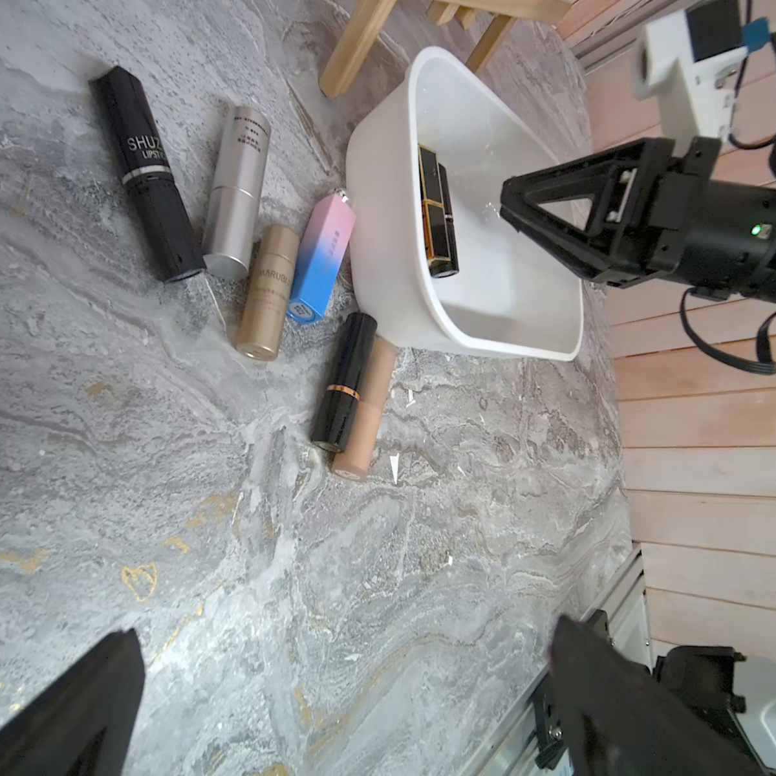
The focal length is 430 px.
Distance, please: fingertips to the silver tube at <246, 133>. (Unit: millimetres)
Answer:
About 205 mm from the silver tube.
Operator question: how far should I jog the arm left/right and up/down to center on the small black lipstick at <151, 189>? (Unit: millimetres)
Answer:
Move 78 mm to the left and 79 mm up.
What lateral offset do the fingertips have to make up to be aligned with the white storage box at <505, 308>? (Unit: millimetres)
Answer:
148 mm to the right, approximately.
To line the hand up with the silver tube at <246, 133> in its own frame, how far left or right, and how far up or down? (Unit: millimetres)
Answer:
Aligning the claw with the silver tube at <246, 133> in the gripper frame takes 46 mm to the left and 99 mm up.
